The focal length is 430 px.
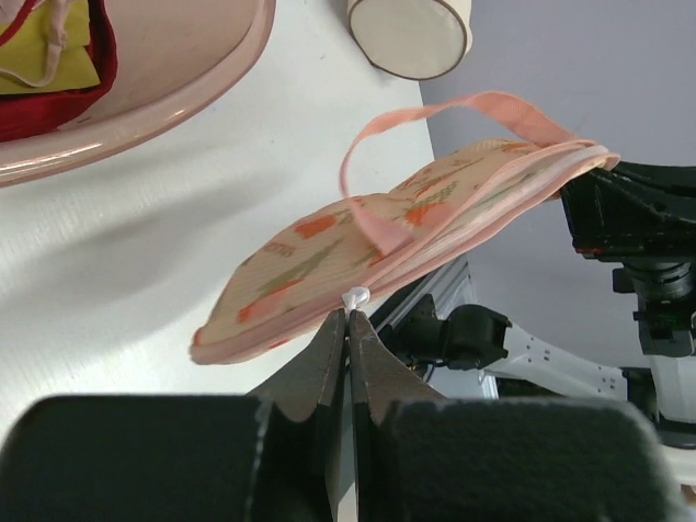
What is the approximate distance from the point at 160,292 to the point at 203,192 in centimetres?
9.9

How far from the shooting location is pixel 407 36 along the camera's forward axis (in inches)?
22.57

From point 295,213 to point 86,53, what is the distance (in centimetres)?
26.9

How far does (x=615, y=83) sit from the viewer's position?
2.238 feet

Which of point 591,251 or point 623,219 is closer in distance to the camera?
point 623,219

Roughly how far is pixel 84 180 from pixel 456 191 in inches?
10.36

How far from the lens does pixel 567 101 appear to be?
725 millimetres

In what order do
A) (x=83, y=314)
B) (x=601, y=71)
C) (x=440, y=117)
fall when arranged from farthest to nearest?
(x=440, y=117) > (x=601, y=71) > (x=83, y=314)

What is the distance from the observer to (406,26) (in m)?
0.558

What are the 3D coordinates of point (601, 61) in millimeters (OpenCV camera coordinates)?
(405, -318, 681)

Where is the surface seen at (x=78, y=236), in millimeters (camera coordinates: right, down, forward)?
(-192, -18, 305)

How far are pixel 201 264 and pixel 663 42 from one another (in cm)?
72.9

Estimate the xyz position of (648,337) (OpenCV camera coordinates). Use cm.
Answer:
(29.6, 7.5, 41.6)

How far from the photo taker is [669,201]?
30.6 cm

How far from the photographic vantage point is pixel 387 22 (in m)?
0.561

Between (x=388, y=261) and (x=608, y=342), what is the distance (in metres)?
0.856

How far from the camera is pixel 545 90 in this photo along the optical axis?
0.735 meters

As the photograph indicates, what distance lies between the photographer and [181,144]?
37.8 centimetres

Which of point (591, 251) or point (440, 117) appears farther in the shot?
point (440, 117)

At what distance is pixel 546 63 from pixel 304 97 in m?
0.457

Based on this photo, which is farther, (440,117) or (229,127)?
(440,117)

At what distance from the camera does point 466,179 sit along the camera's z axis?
0.235 metres

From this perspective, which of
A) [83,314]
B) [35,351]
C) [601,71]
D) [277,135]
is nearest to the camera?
[35,351]
